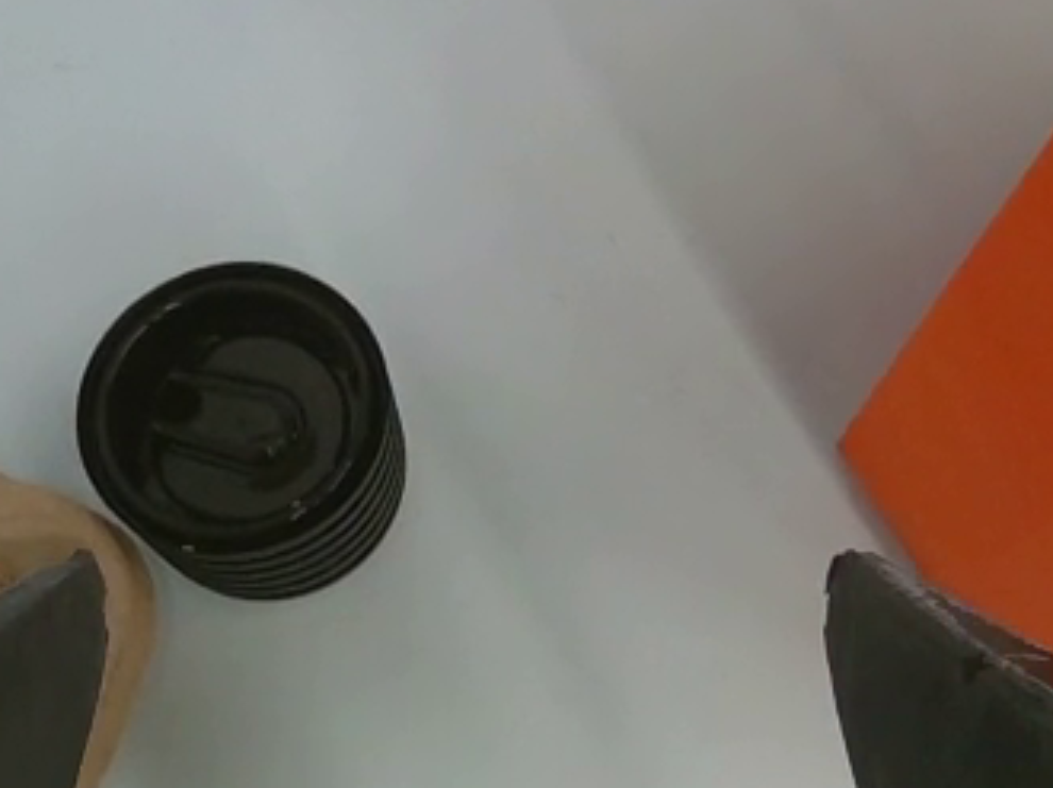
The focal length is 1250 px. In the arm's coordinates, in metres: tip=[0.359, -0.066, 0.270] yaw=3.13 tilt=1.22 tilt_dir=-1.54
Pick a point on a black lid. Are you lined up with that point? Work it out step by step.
Black lid: pixel (244, 438)
Going straight down, the gripper lands at: (560, 772)
Offset right in the image ≈ -0.087 m
Offset up in the image ≈ 0.092 m
Image right, in the arm's axes = (cos(yaw), sin(yaw)) = (cos(3.13), sin(3.13)) = (-1.000, 0.012)
Image up, in the arm's axes = (-sin(yaw), cos(yaw)) = (-0.012, -1.000)
Move = offset right × image right + offset up × image up = -0.087 × (-1.000, 0.012) + 0.092 × (-0.012, -1.000) = (0.086, -0.093) m
Goal = tip + move = (0.359, -0.066) + (0.086, -0.093) = (0.445, -0.159) m
Distance to move = √(0.086² + (-0.093)²) = 0.127 m
Lined up (within 0.02 m)? 0.127 ≥ 0.02, so no
